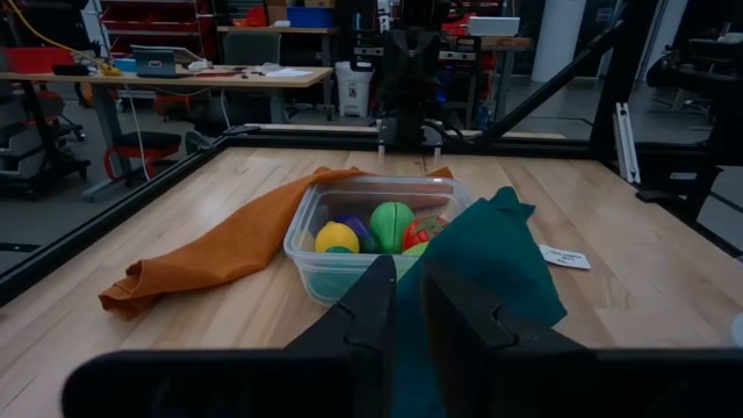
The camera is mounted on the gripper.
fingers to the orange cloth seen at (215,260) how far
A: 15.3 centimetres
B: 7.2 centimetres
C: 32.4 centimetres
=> C
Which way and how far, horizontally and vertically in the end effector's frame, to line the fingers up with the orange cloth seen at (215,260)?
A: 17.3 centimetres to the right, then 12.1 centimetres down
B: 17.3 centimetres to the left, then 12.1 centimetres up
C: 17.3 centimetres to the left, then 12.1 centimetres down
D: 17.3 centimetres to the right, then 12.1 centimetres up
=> C
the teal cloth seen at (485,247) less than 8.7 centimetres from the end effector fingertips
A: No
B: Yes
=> A
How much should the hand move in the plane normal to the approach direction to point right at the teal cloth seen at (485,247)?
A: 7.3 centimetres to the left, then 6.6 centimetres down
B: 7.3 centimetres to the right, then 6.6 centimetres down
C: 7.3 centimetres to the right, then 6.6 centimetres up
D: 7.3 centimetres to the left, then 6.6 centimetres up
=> B
